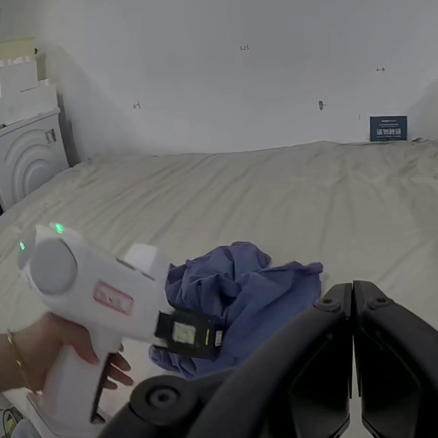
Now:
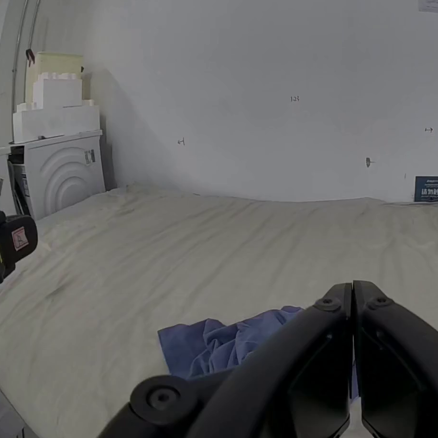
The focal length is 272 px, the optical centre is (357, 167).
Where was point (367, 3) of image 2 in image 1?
out of view
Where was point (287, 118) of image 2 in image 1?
[238, 68]
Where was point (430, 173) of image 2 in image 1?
[384, 114]
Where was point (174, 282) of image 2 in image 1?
[132, 235]
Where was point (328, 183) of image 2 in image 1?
[283, 130]
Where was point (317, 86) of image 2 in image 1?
[265, 33]
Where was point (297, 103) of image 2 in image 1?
[247, 51]
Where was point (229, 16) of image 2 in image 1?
out of view
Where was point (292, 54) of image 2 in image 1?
[240, 4]
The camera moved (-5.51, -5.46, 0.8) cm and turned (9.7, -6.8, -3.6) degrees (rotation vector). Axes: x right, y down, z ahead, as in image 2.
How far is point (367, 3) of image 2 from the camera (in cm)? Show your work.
In image 1: out of view, so can't triangulate
Depth by eye ~ 108.9 cm
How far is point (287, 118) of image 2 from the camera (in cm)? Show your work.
In image 1: (238, 68)
Lens distortion: too large to triangulate
Depth by eye ~ 119.9 cm
